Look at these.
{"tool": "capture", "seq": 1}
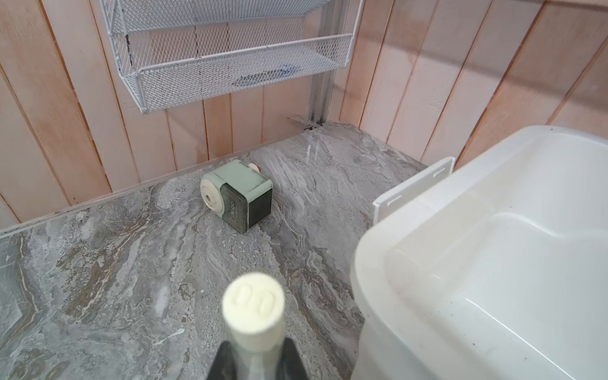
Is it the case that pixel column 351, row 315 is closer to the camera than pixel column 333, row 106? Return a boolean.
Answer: true
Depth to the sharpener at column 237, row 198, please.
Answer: 13 in
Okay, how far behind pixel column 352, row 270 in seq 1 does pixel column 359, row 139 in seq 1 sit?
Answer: 17 in
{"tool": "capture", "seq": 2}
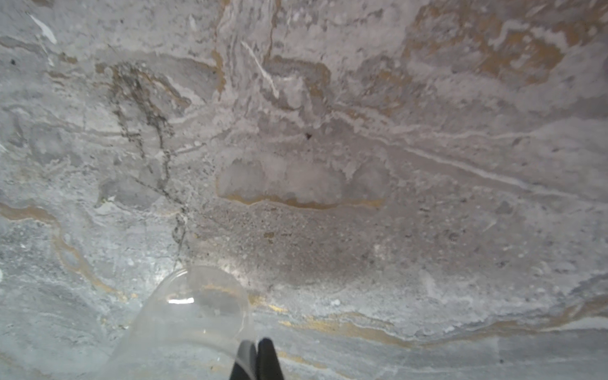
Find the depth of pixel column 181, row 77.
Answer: 4 in
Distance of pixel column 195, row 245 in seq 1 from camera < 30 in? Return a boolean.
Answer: true
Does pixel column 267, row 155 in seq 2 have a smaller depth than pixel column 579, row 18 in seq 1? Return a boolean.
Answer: true
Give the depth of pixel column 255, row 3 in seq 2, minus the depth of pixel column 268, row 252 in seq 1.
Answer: -9 in
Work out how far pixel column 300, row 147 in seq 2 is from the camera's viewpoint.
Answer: 4 in
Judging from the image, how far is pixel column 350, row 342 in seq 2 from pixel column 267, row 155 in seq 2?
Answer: 4 in
